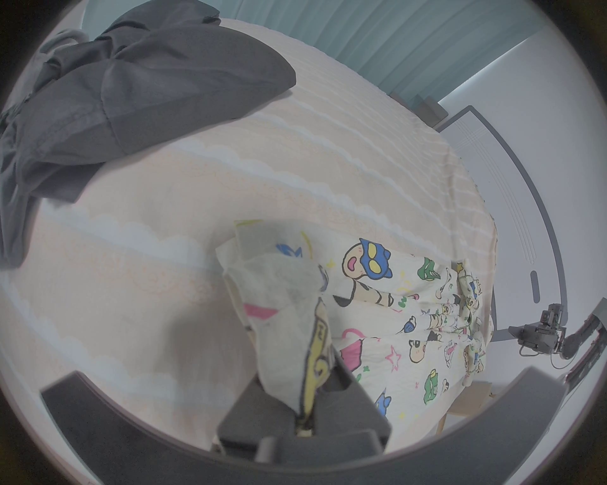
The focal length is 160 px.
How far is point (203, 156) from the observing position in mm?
102

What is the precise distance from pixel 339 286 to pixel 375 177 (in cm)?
17.2

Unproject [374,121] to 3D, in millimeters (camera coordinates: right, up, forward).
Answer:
(169, 284, 312)

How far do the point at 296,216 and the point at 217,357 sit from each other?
104 mm

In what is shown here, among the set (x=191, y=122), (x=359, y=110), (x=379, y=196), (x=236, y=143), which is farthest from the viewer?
(x=359, y=110)

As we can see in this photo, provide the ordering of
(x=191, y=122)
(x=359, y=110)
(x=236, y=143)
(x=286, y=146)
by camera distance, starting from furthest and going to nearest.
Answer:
(x=359, y=110) → (x=286, y=146) → (x=236, y=143) → (x=191, y=122)

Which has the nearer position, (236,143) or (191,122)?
(191,122)

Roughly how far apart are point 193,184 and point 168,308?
7.7cm

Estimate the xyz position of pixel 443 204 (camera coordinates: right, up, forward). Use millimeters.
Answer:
(384, 104, 356)

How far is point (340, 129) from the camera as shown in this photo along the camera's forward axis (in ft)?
0.678

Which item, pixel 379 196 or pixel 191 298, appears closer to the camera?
pixel 191 298

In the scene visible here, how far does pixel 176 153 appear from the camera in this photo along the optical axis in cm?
9.2

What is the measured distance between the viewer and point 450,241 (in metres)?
0.296

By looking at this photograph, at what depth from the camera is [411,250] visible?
7.34 inches

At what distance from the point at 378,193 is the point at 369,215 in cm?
4.8

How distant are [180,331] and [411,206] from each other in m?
0.303

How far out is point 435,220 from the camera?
27.6cm

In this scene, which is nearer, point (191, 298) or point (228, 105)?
point (191, 298)

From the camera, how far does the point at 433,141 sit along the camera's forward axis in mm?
567

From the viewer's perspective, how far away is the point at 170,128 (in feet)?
0.261

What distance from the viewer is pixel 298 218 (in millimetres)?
122

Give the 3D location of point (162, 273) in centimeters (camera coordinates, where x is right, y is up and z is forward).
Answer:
(-7.7, -1.7, 7.2)

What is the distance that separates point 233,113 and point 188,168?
0.070 m
